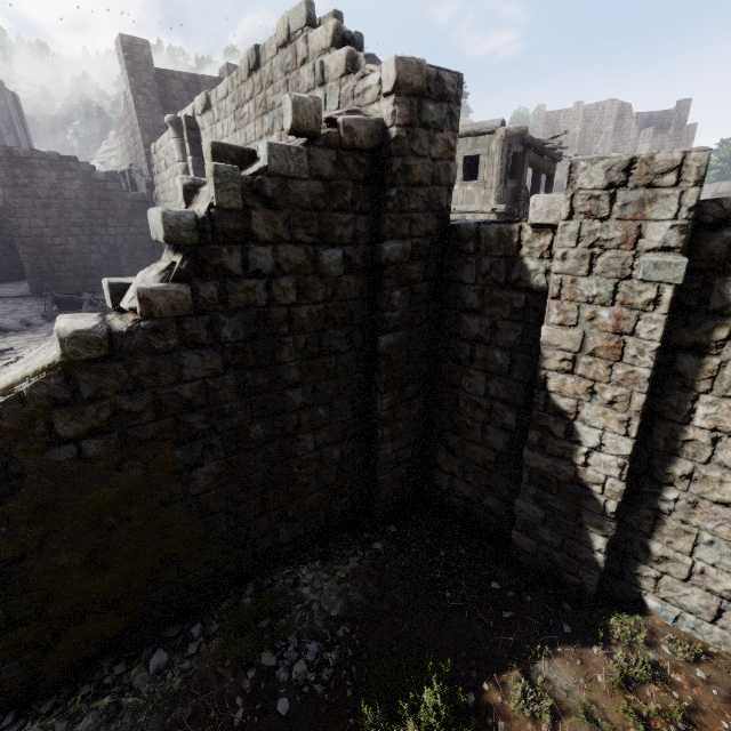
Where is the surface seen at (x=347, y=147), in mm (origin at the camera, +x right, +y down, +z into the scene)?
(-234, -2877, 4832)

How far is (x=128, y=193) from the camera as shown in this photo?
62.8ft

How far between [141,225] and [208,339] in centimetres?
1978

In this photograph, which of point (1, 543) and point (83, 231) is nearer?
point (1, 543)

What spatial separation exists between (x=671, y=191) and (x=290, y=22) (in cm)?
672

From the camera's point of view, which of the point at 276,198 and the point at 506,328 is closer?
the point at 276,198

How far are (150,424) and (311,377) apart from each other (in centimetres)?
223

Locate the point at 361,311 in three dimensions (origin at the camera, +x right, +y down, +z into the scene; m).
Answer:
(-0.06, -0.87, 5.85)

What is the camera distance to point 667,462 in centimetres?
495

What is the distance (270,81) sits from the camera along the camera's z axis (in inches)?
295

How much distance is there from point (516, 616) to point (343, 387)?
14.6 ft

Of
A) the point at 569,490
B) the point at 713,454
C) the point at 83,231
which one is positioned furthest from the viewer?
the point at 83,231

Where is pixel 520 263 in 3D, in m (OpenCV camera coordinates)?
(2.29, -1.51, 5.41)

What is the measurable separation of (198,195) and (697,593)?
8558 mm

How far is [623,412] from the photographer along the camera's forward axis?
4762 mm

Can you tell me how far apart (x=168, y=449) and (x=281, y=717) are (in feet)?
11.5

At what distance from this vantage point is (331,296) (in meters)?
5.45

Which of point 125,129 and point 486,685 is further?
point 125,129

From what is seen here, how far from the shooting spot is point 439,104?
5.18 metres

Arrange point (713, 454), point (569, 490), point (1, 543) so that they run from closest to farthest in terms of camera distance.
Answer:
point (1, 543)
point (713, 454)
point (569, 490)

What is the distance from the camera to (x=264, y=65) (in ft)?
24.8

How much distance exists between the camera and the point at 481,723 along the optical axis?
4379 millimetres

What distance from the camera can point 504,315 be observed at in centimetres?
578
